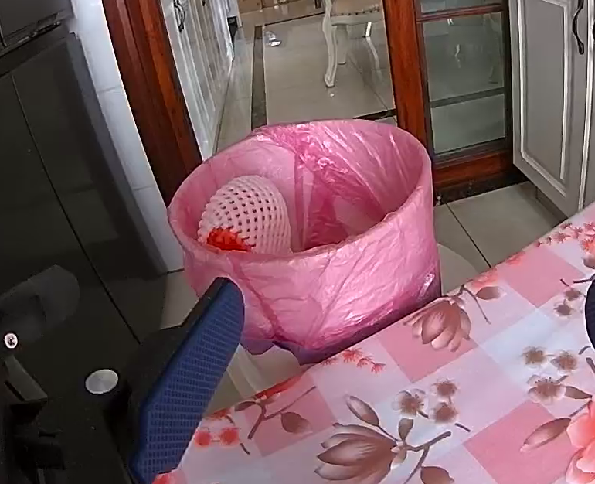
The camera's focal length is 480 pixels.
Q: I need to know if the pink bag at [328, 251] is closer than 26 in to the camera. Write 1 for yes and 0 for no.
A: 1
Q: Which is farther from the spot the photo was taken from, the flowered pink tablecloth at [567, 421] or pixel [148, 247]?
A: pixel [148, 247]
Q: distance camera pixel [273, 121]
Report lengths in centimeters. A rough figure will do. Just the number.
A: 233
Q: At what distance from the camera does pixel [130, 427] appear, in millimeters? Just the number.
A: 79
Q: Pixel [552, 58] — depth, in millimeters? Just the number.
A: 943
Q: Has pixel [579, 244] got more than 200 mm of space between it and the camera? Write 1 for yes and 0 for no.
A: 1
